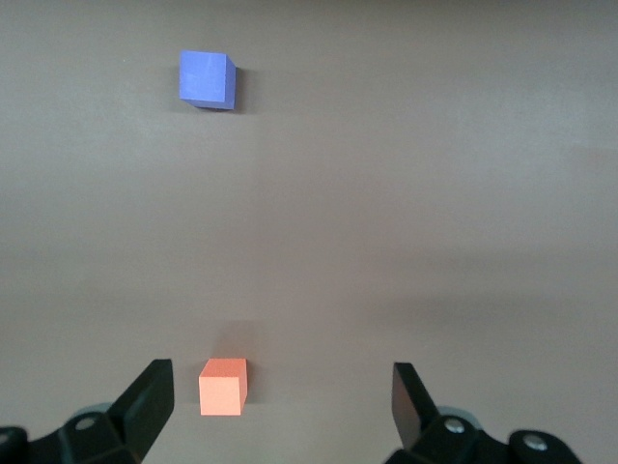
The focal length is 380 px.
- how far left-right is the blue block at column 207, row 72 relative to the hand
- 4.8 inches left.
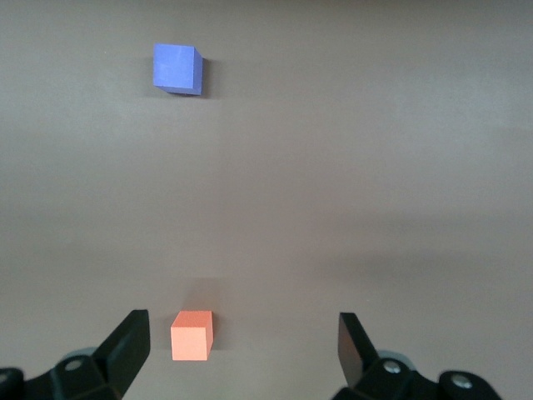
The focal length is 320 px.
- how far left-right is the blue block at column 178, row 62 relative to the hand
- 4.7 inches left.
